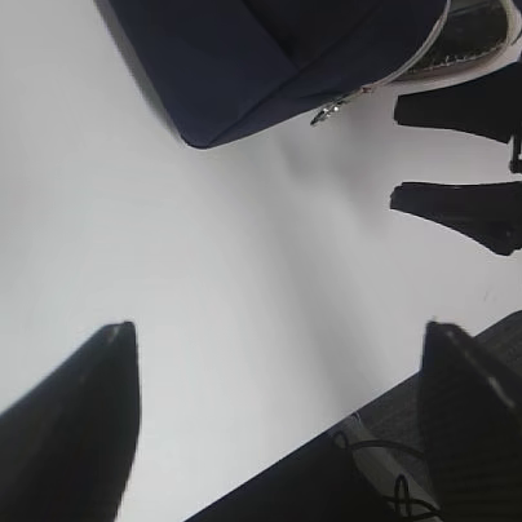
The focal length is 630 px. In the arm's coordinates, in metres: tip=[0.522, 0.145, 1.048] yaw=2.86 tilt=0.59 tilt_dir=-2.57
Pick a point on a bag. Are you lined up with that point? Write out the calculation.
Bag: at (274, 25)
Where the gripper would land: (73, 281)
Offset right in the picture ≈ 0.072 m
Offset up in the picture ≈ 0.126 m
Picture right, in the arm's axes = (cos(yaw), sin(yaw)) = (cos(2.86), sin(2.86)) = (-0.961, 0.278)
Picture up, in the arm's axes = (-sin(yaw), cos(yaw)) = (-0.278, -0.961)
Move = offset right · picture right + offset up · picture up = 0.072 · (-0.961, 0.278) + 0.126 · (-0.278, -0.961) = (-0.104, -0.101) m
Goal = tip + move = (0.522, 0.145) + (-0.104, -0.101) = (0.418, 0.044) m
Length of the move = √((-0.104)² + (-0.101)²) = 0.145 m
Lined up (within 0.02 m)? 0.145 ≥ 0.02, so no
